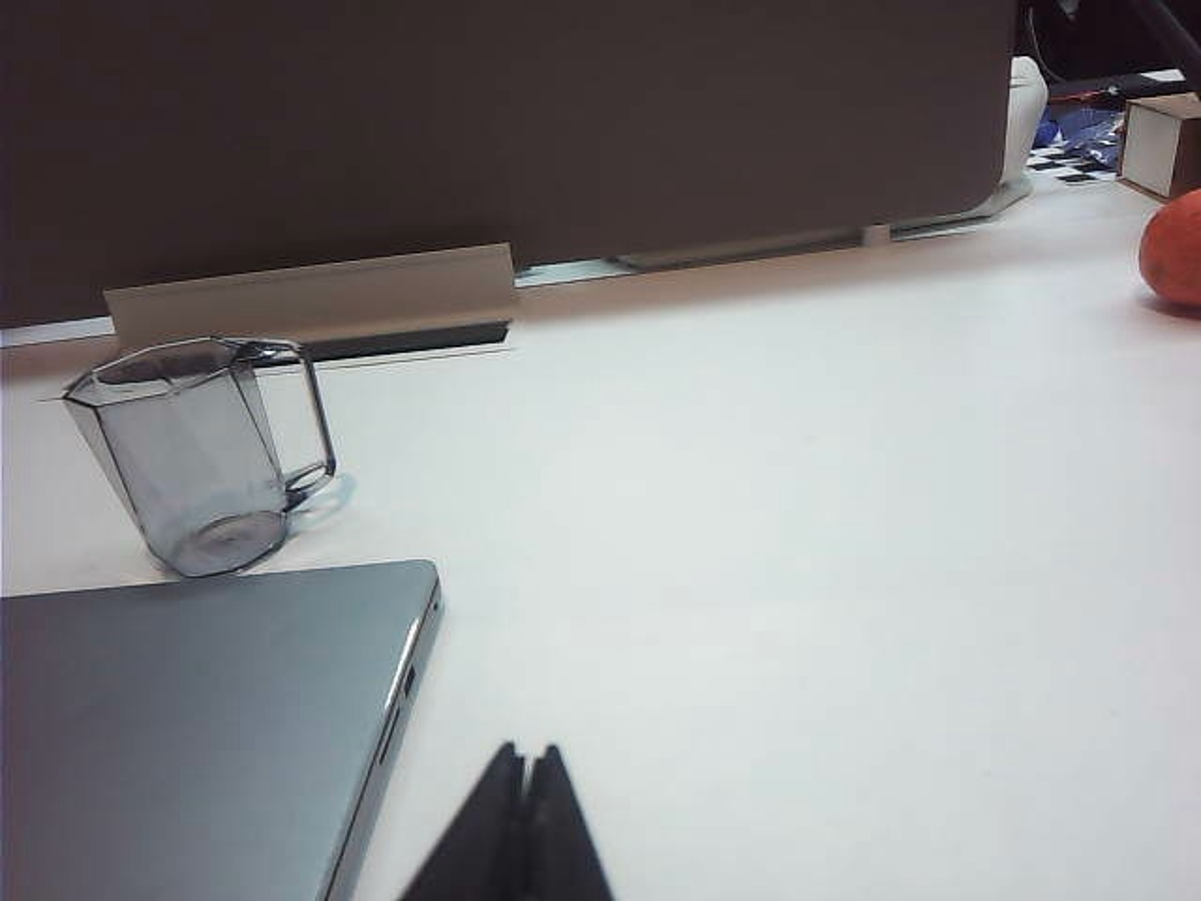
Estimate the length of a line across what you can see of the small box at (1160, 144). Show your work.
True span ≈ 8.9 cm
Opposite edges: (1160, 96), (1160, 196)
Apparent span = 196 − 96 = 100 px
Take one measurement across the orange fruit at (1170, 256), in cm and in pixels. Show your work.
True span ≈ 6.0 cm
Opposite edges: (1170, 203), (1170, 301)
Apparent span = 301 − 203 = 98 px
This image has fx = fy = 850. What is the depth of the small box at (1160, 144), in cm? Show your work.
Depth = focal length × true span / apparent span = 850 × 8.9 / 100 = 75.7 cm
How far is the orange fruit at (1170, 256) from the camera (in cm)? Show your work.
Depth = focal length × true span / apparent span = 850 × 6.0 / 98 = 52.0 cm
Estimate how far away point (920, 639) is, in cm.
32.7
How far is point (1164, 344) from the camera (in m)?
0.515
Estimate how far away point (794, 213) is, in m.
0.730
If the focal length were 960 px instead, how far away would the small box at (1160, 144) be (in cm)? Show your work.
Depth = focal length × true span / apparent span = 960 × 8.9 / 100 = 85.4 cm
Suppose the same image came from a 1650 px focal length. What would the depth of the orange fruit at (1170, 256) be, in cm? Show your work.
Depth = focal length × true span / apparent span = 1650 × 6.0 / 98 = 101.0 cm
